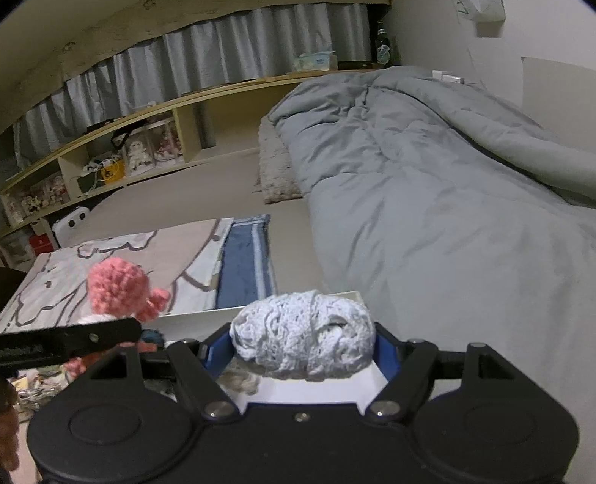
Looking at this photo, what's the depth of the white box at [311, 392]? Give it in centimeters. Roughly is fine.
28cm
The spot at pixel [117, 222] and the spot at pixel [501, 238]: which of them is farther from the lens?
the spot at pixel [117, 222]
For my depth test, please say which of the spot at pixel [241, 263] and the spot at pixel [401, 89] is the farther object.
the spot at pixel [401, 89]
How far does the camera sit from the spot at pixel [251, 478]? Give it in centimeters. Roughly is fine.
3cm
The spot at pixel [293, 153] is how far from the camera? Give it in centimeters. Roughly is fine.
67cm
How far are the spot at pixel [117, 222] and the white box at [311, 392] from each other? Give it in centimeters. Roughly is fine.
83cm
